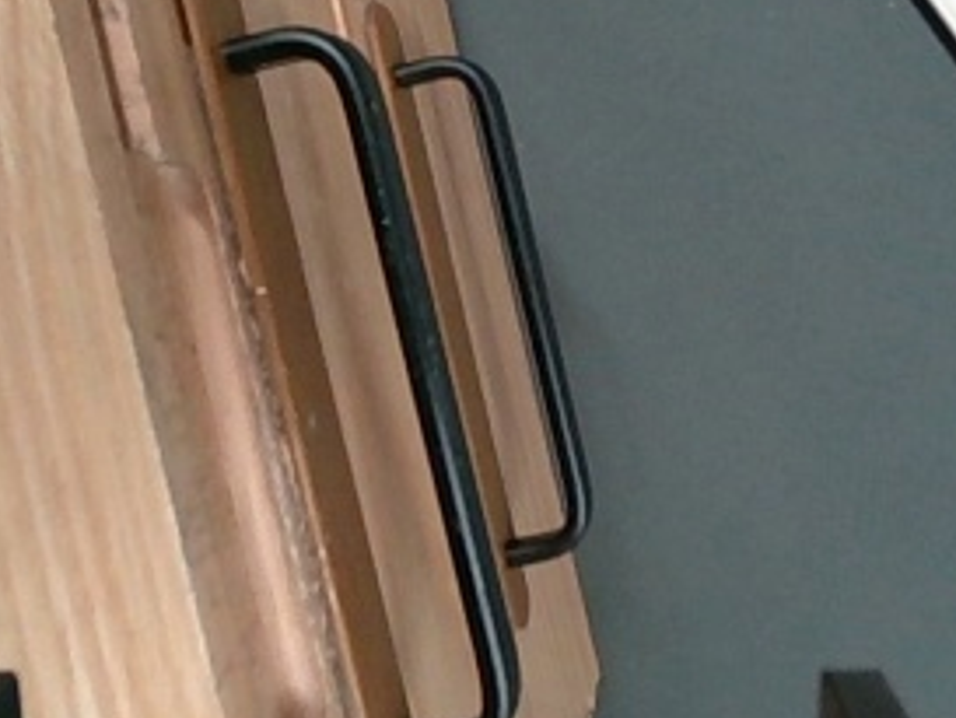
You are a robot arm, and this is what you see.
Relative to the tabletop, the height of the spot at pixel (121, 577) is 34.0 centimetres.
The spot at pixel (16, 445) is 34.0 centimetres above the tabletop.
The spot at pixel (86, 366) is 33.9 centimetres above the tabletop.
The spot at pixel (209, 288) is 30.8 centimetres above the tabletop.
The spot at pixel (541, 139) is 0.0 centimetres above the tabletop.
